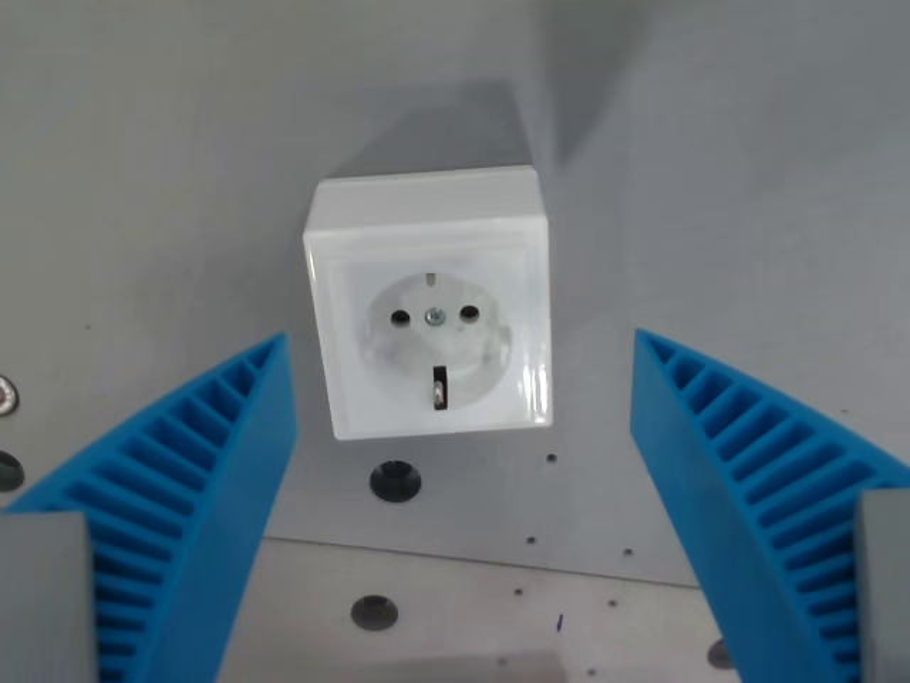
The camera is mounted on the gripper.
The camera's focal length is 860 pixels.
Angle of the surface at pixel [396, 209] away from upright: 2 deg
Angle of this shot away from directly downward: 26 deg
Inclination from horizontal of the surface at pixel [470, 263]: 1 deg
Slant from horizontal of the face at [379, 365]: 53 deg
